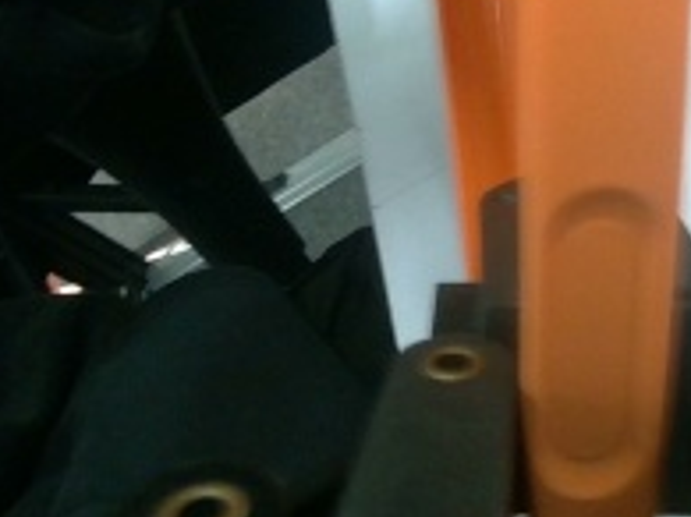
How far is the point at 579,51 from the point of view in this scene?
5.4 centimetres

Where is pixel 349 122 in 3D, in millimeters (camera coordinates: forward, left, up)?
(1553, -12, 273)

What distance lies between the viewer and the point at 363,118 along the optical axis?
0.364 m

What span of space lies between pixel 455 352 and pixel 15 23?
0.237 meters

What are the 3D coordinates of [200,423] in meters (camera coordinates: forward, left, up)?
(0.314, 0.053, -0.062)

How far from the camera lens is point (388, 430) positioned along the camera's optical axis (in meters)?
0.065

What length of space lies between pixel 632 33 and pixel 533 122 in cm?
1.0

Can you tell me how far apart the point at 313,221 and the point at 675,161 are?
142.7 centimetres

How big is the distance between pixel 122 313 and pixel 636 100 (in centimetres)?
36.5

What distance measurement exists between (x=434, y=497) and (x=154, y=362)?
301mm

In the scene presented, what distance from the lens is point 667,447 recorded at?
0.072 metres

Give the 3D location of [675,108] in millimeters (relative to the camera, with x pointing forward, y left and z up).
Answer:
(54, -25, 11)

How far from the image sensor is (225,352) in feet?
1.122

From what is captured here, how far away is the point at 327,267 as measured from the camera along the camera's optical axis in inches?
17.64

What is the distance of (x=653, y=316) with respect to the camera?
2.45 inches

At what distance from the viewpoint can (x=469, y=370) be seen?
0.073m

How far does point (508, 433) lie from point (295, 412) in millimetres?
263

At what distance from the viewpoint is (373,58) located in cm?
38.5
